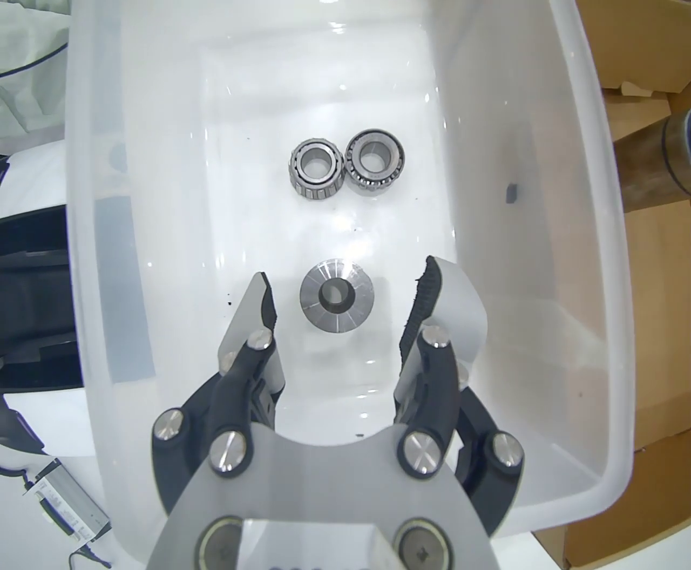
the point at (73, 429) distance to camera:
15.8 inches
distance from camera to the point at (563, 295):
4.2 inches
range to the point at (371, 104):
7.1 inches
